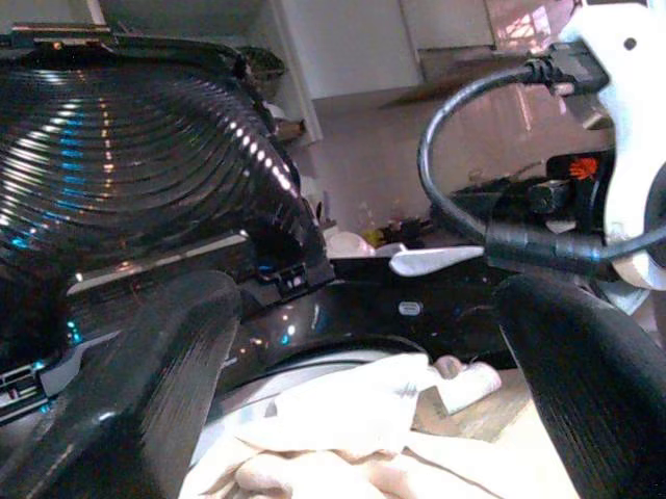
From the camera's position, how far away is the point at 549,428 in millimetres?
85

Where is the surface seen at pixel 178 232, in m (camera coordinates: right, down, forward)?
(-0.187, -0.020, 0.502)

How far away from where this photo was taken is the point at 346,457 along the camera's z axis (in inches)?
9.21

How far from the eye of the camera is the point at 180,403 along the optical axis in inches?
2.78

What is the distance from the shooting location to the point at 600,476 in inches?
2.73

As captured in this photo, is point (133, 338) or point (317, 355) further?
point (317, 355)

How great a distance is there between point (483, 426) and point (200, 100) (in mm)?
496

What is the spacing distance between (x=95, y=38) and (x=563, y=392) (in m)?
0.593

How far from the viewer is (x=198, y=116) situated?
0.537 m

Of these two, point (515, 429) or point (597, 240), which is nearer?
point (597, 240)

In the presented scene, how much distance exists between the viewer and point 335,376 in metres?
0.307

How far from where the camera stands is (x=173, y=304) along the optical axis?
0.250 feet

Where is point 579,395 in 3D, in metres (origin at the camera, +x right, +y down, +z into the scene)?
(0.043, 0.026, 0.075)

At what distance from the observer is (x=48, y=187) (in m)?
0.435

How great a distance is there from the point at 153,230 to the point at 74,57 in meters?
0.219

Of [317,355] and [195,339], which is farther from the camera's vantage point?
[317,355]

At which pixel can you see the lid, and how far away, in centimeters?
(124, 177), 47.3 centimeters

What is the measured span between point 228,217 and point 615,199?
456mm
